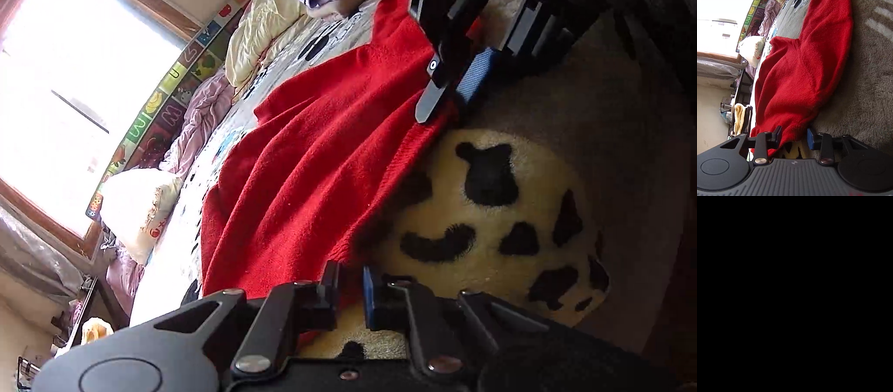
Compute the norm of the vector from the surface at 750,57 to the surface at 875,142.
~1394 mm
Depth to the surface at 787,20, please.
~410 mm
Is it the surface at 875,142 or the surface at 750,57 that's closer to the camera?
The surface at 875,142
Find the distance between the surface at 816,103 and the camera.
~128 mm
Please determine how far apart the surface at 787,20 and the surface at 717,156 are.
~521 mm
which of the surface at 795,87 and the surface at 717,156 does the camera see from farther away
The surface at 795,87
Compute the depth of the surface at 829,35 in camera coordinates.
~126 mm
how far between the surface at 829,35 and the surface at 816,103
~90 mm
